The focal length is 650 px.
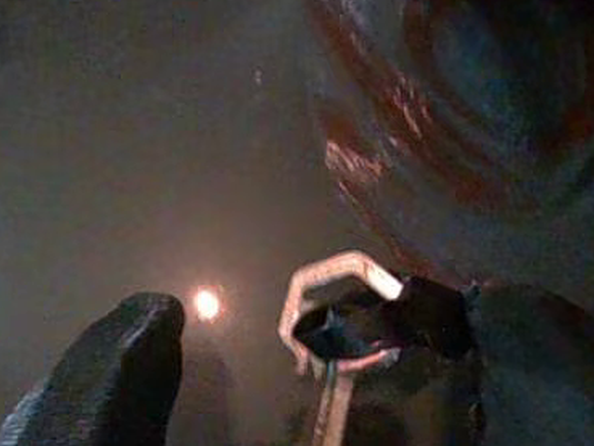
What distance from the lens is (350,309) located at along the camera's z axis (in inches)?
4.18

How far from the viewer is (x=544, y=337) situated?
83mm

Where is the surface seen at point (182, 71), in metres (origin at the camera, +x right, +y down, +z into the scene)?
(-0.035, -0.046, 0.202)

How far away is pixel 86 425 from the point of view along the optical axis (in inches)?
2.59

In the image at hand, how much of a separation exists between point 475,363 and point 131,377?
0.045 meters

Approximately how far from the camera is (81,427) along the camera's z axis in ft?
0.215

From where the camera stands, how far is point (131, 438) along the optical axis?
0.243 feet

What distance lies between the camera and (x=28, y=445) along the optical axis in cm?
6.4

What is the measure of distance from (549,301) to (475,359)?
0.014 m

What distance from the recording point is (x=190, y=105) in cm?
19.6

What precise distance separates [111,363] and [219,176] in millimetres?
108

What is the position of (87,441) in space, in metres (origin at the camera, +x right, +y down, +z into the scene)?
(-0.021, 0.022, 0.064)

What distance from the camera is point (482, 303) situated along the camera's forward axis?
0.306ft

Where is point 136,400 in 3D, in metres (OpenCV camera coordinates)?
(-0.020, 0.022, 0.078)

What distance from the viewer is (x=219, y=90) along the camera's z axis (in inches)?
7.78

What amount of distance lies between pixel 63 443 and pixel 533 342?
57 mm

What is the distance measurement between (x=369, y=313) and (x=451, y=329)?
0.043ft
